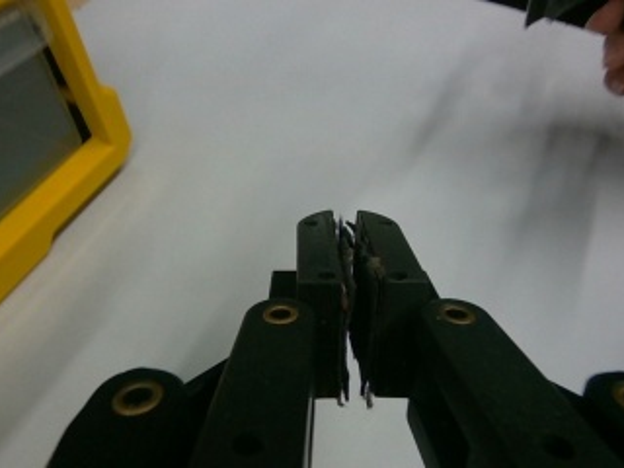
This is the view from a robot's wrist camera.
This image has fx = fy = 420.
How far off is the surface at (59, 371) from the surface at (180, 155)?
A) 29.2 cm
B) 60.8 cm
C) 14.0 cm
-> C)
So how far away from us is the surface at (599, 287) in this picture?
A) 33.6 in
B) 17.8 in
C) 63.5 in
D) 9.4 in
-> D)
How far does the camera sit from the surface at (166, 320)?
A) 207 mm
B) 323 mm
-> A)
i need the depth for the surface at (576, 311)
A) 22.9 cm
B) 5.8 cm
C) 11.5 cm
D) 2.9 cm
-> A)
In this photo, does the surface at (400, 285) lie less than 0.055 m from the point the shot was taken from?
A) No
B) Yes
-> A)
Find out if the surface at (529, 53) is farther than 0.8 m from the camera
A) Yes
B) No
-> B)
